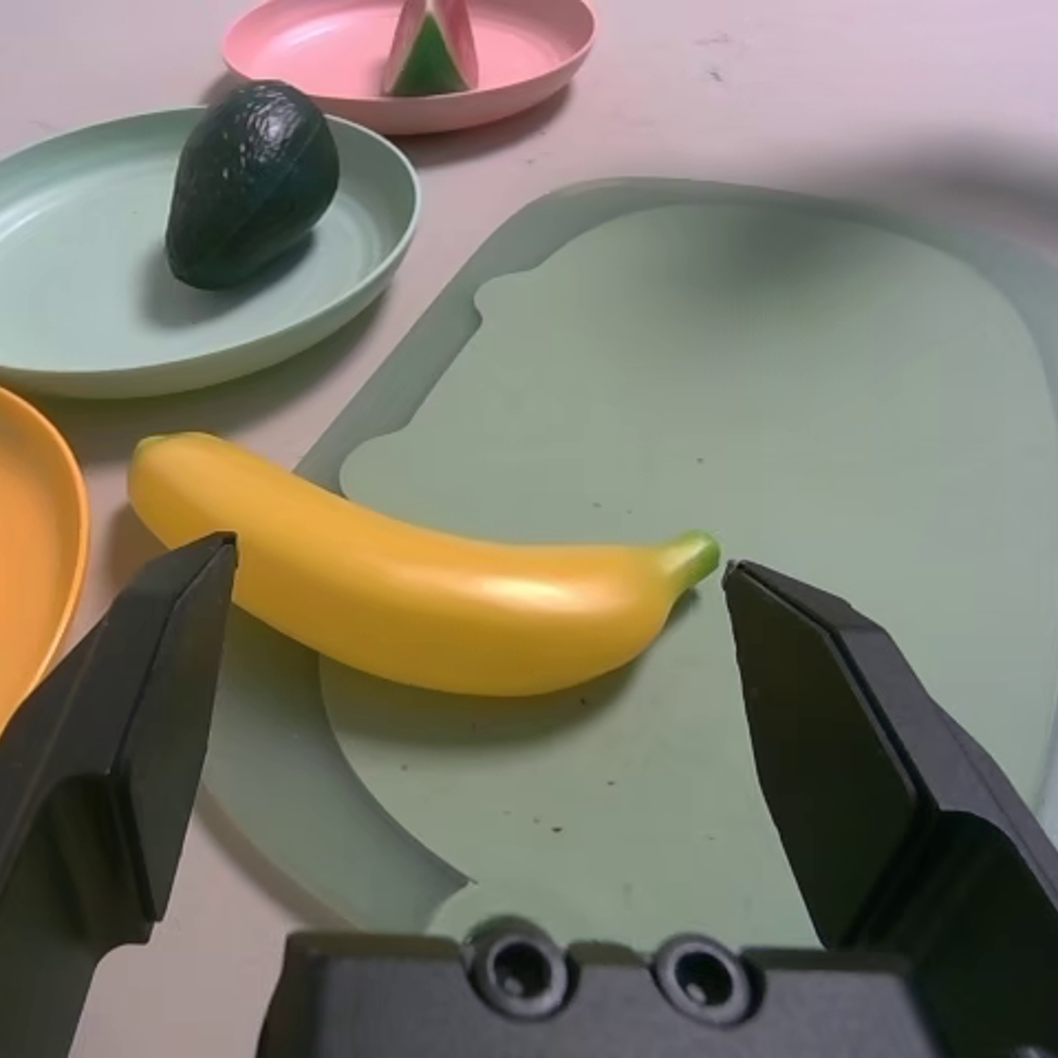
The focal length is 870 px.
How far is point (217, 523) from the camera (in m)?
0.205
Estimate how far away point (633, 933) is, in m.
0.163
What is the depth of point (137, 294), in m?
0.326
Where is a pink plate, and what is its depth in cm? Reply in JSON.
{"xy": [318, 45], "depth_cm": 48.3}
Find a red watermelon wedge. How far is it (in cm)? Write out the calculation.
Location: (433, 60)
Edge pixels: (393, 48), (474, 48)
Size in pixels = 474 - 393 = 81 px
Real size ≈ 3.8 cm
Depth = focal length × real size / size in pixels = 870 × 3.8 / 81 = 40.8 cm
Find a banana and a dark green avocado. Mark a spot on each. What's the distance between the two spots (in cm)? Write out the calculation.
Banana: pixel (413, 605), depth ≈ 18.8 cm
Dark green avocado: pixel (261, 166), depth ≈ 30.2 cm
Offset in the image plane ≈ 15.4 cm
Depth offset = 30.2 - 18.8 = 11.4 cm
Distance = √(offset in the image plane² + depth offset²) = √(15.4² + 11.4²) = 19.2 cm
